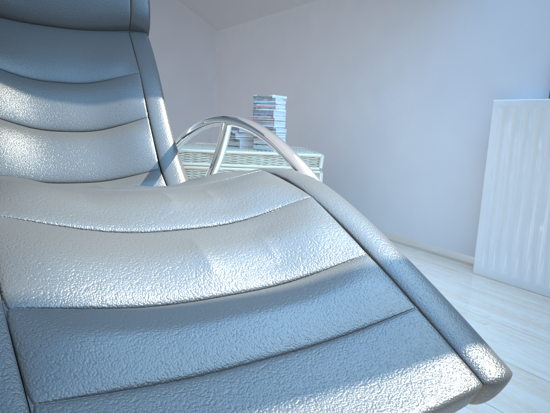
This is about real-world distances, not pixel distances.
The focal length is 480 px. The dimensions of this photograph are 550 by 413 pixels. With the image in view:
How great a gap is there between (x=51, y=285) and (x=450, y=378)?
489mm

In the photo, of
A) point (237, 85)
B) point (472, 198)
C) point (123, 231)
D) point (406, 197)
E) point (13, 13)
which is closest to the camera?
point (123, 231)

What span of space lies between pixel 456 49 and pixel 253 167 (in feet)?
3.88

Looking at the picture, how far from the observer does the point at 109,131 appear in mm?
1583

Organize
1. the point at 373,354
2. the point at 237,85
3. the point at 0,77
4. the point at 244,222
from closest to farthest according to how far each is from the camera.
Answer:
the point at 373,354 < the point at 244,222 < the point at 0,77 < the point at 237,85

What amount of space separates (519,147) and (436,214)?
0.63m

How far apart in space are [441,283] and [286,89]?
6.90 ft

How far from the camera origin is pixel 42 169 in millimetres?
1416

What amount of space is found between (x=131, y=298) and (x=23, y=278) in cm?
12

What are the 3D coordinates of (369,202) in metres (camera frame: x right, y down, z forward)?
(0.59, -0.03, 2.97)

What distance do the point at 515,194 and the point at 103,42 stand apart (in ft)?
5.85

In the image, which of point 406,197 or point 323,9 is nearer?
point 406,197

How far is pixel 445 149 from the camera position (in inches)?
97.7

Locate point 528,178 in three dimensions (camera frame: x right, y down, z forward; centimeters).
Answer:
(106, -12, 200)

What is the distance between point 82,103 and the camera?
1.59 meters

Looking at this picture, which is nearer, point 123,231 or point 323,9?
point 123,231

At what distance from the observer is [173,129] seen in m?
4.49

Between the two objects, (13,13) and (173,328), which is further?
(13,13)

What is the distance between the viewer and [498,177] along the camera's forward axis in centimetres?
211

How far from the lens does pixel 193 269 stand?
66 centimetres

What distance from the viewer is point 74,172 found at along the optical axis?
1.46m

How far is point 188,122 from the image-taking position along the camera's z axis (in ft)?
15.0

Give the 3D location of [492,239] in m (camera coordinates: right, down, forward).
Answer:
(0.98, 0.15, 2.15)
